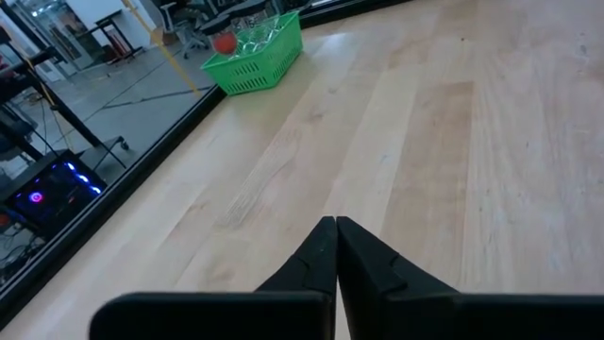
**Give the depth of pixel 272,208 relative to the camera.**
~24.8 centimeters

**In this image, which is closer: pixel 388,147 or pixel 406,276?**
pixel 406,276

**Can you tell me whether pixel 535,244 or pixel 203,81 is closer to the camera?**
pixel 535,244

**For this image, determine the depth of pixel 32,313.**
~26.2 centimeters

